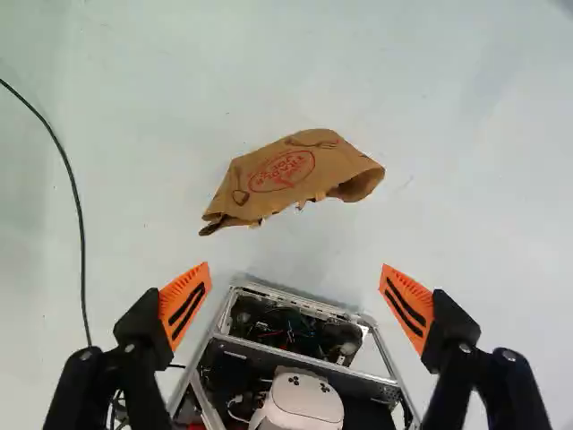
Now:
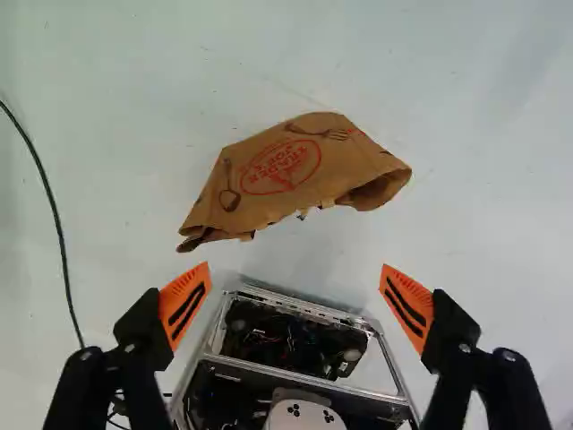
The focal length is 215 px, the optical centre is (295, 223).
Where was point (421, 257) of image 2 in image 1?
[409, 256]
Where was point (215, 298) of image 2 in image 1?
[219, 295]
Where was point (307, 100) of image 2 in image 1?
[304, 120]
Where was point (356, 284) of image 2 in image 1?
[351, 282]
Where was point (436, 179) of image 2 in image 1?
[416, 185]
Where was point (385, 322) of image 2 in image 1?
[381, 320]
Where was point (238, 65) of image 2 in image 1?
[247, 92]
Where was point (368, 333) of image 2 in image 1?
[363, 328]
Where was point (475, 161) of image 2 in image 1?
[449, 169]
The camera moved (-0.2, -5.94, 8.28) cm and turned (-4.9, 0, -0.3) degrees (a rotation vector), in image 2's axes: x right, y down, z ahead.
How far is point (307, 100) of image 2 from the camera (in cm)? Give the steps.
Same point in image 1: (304, 120)
Lens distortion: small
Corrected for the turn = (304, 120) rotated by (4.9, 0, 0.3) degrees = (305, 96)
Disparity in y = 96 - 100 = -4 px, too small to triangulate
Estimated depth ≈ 54.9 cm
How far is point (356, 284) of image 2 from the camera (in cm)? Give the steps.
Same point in image 1: (351, 282)
Lens distortion: small
Corrected for the turn = (351, 282) rotated by (4.9, 0, 0.3) degrees = (350, 263)
Disparity in y = 263 - 284 = -21 px
Pixels from centre = 263 - 223 = 40 px
Depth = (focal length · move down - pixels from centre · move ahead) / disparity = (215 · (-5.94) - 40 · 8.28) / (-21) = (-1277.1 - 331.2) / (-21) = -1608.3 / (-21) = 76.6 cm
